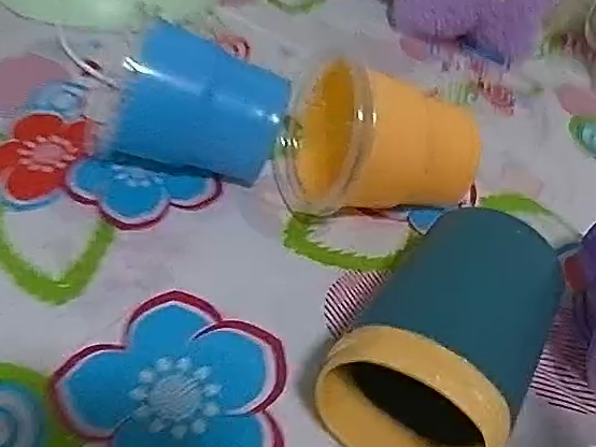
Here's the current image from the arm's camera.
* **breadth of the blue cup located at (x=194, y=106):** 7.5 cm
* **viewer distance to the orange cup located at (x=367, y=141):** 27.0 cm
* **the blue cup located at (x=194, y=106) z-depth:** 28.1 cm
